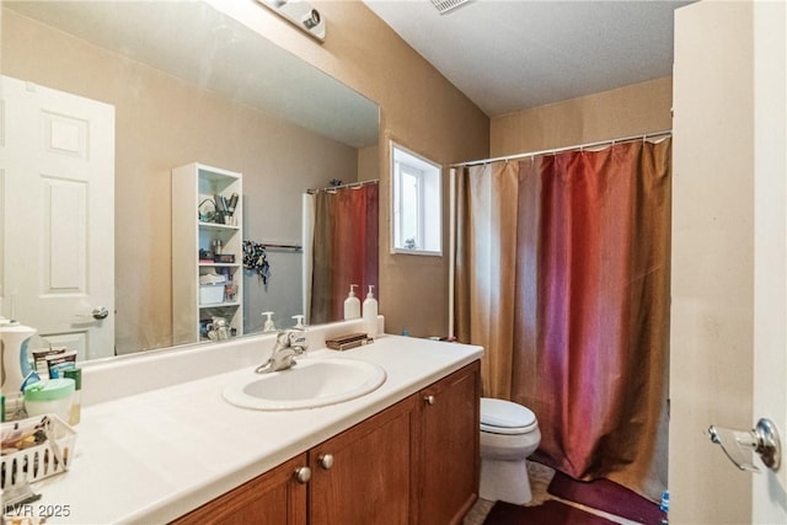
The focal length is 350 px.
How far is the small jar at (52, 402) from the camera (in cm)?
72.6
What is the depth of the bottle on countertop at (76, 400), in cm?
79.1
